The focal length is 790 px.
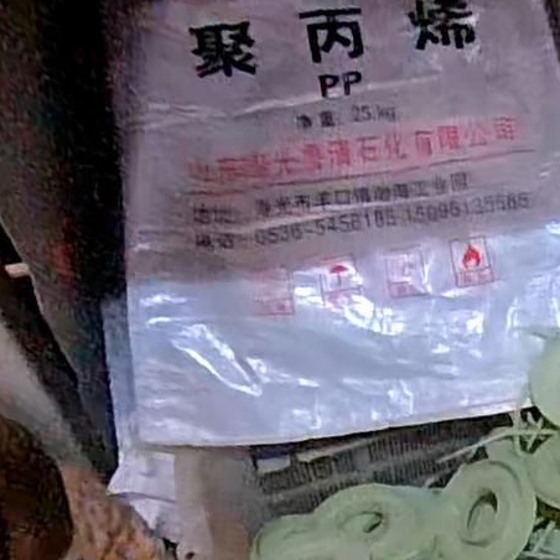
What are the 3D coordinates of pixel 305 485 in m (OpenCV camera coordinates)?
(0.029, 0.244, 0.932)

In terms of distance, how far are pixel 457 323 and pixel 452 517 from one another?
23.1cm

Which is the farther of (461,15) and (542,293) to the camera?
(461,15)

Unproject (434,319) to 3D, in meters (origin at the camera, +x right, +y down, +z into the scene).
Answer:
(0.182, 0.046, 0.928)

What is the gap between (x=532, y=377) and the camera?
0.872 metres

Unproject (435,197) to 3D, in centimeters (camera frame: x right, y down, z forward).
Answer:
(19.0, -9.9, 97.5)

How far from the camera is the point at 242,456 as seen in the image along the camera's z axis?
889mm

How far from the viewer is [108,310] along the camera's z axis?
0.951 m

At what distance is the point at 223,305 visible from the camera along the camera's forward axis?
0.947 metres

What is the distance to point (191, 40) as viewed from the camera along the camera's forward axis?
42.19 inches

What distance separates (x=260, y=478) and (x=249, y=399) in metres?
0.098

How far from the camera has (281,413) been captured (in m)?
0.889

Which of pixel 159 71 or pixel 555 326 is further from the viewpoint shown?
pixel 159 71

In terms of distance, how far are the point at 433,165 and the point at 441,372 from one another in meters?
0.263

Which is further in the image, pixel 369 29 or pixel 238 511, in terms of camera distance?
pixel 369 29

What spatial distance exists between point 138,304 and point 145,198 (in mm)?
129

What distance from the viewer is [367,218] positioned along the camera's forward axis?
0.970 m

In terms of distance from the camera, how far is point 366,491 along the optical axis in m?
0.938

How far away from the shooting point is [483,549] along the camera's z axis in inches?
32.01

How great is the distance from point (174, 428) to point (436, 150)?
46.1 cm

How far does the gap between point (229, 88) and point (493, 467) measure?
0.557m
